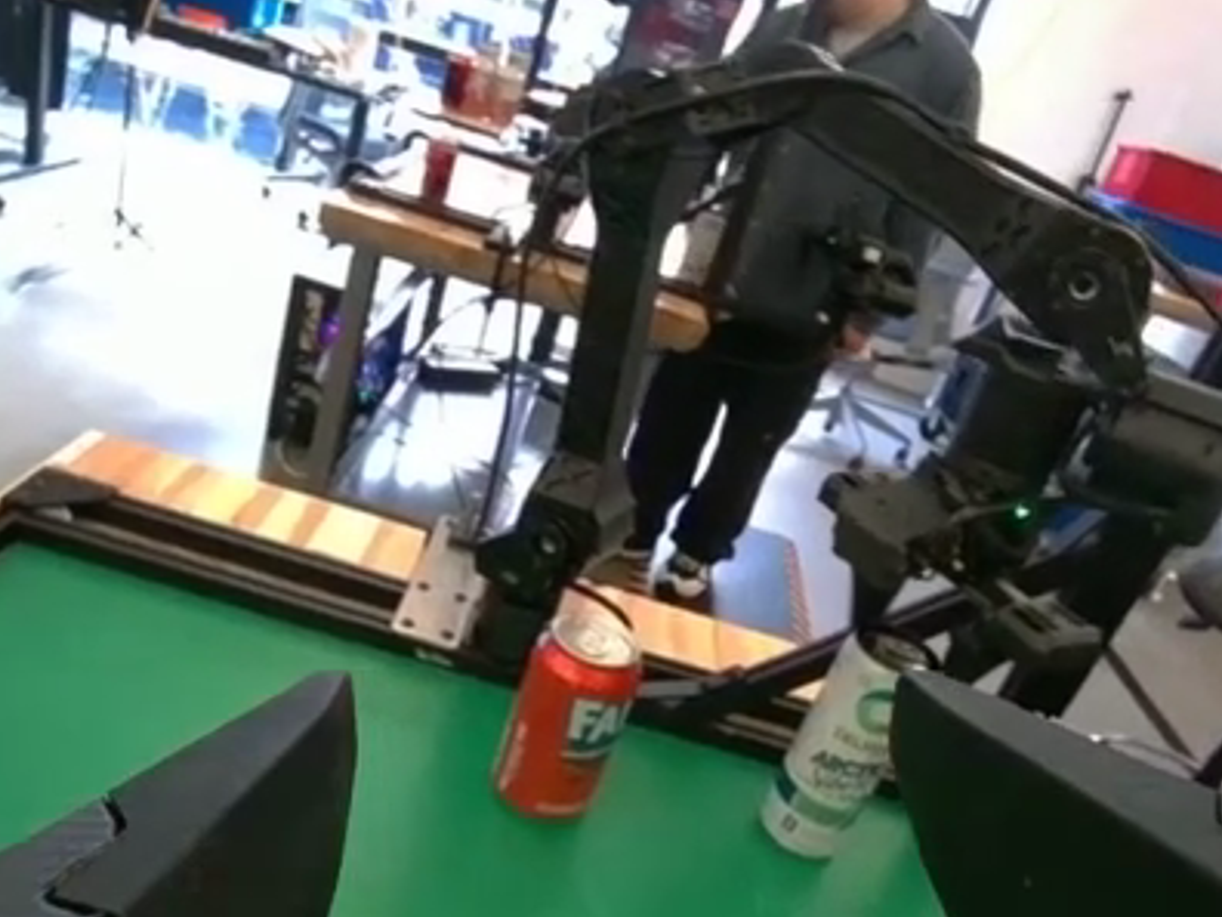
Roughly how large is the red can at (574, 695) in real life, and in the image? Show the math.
Physical size ≈ 12.7 cm
Endpoints: (528, 812), (605, 620)
Apparent size = √((605 - 528)² + (812 - 620)²) = 207 px
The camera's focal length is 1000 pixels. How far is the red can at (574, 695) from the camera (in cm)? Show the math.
Distance from the camera = focal length × physical size / apparent size = 1000 × 12.7 / 207 = 61.4 cm
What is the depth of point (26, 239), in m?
3.629
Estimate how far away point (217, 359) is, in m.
3.130
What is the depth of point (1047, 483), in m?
0.530
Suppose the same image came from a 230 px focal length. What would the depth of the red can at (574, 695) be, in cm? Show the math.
Distance from the camera = focal length × physical size / apparent size = 230 × 12.7 / 207 = 14.1 cm
